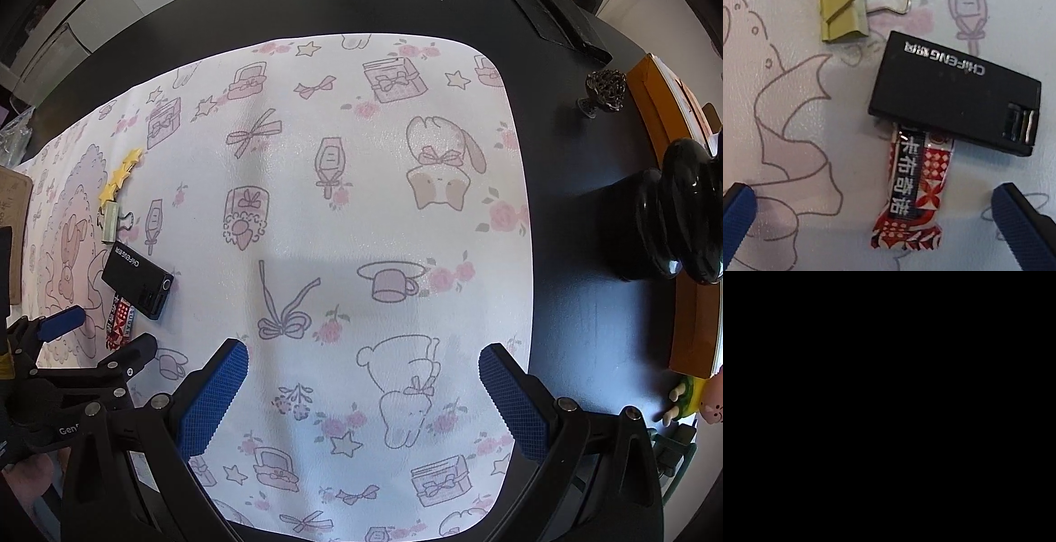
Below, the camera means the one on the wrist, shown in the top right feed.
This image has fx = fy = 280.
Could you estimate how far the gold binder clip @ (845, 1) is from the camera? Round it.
Estimated at 9 cm.
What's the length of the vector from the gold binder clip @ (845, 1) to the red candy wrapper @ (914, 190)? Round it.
roughly 7 cm
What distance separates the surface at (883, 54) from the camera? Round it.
The surface at (883, 54) sits about 11 cm away.
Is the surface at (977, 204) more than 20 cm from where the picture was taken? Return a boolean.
false
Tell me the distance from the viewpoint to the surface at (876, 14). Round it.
The camera is 11 cm from the surface at (876, 14).
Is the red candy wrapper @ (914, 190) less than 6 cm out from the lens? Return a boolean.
false
